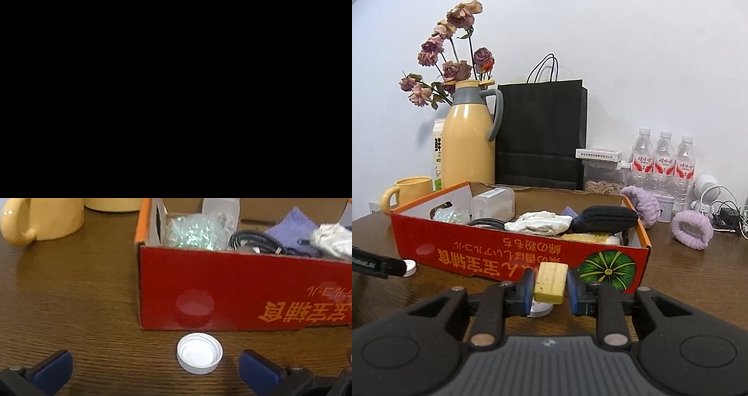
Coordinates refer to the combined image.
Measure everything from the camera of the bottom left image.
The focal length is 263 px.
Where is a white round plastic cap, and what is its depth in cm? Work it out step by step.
Location: (200, 353)
Edge pixels: (176, 353), (223, 353)
Size in the image = 223 − 176 = 47 px
Physical size ≈ 3.1 cm
Distance = focal length × physical size ÷ size in the image = 263 × 3.1 ÷ 47 = 17.3 cm
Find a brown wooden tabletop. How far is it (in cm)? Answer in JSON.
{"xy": [35, 299], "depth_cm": 22.0}
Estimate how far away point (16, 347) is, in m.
0.174
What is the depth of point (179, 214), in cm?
36.2
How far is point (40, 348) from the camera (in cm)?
17.5
